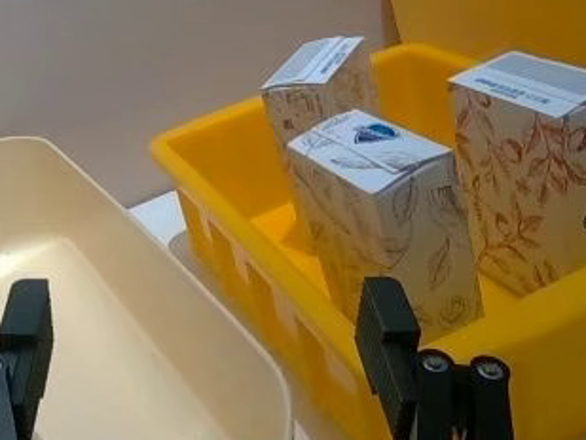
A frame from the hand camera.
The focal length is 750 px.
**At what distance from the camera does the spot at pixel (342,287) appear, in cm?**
Roughly 32.0cm.

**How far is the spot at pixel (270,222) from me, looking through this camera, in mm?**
Roughly 444mm.

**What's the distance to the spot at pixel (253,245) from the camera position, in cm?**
Roughly 30.5cm.

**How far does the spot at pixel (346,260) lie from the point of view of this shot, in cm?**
Roughly 30.2cm.

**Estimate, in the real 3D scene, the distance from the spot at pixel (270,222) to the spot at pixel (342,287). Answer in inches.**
Roughly 5.1in.

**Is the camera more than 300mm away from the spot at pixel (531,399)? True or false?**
False.

